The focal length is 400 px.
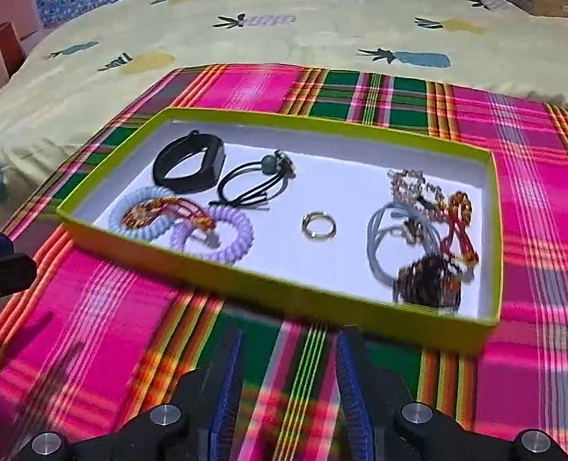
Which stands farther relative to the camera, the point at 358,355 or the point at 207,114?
the point at 207,114

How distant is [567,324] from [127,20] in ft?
4.152

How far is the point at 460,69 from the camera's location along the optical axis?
61.9cm

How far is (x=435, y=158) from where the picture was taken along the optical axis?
28.0 centimetres

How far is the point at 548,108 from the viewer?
0.363 meters

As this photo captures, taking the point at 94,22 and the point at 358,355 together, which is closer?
the point at 358,355

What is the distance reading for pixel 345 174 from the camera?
29.8 cm

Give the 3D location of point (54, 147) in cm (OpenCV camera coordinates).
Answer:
(-36.0, -13.2, 54.1)

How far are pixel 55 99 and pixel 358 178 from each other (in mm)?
640

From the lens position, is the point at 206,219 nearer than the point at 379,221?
No

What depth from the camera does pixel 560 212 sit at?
25.4cm

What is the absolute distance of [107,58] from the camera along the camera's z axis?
2.586ft

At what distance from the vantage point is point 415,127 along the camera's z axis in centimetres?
34.4

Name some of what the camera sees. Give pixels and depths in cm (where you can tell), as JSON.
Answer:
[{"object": "gold ring", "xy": [319, 225]}, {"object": "lime-rimmed white tray", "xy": [277, 287], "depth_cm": 19.7}]

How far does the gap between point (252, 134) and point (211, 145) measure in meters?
0.039

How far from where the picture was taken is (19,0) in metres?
1.078

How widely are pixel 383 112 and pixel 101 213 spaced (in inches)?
10.62

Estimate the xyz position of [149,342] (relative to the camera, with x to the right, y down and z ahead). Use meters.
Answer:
(-0.075, 0.062, 0.208)
